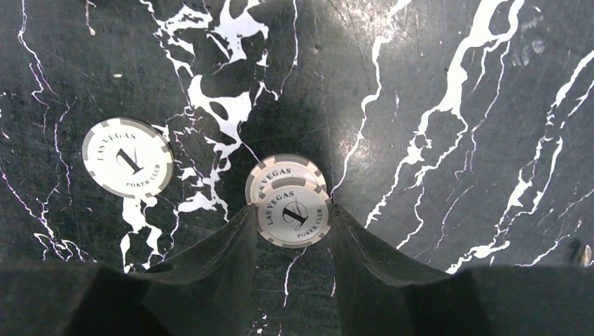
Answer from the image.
- the white poker chip at (127, 150) breadth: 4.0 centimetres
